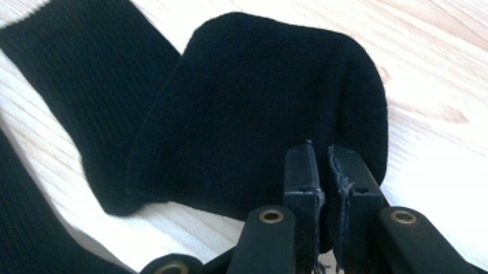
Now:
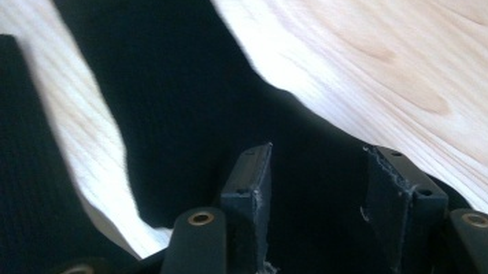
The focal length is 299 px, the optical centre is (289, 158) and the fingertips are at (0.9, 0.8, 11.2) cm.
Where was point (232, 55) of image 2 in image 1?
[168, 57]
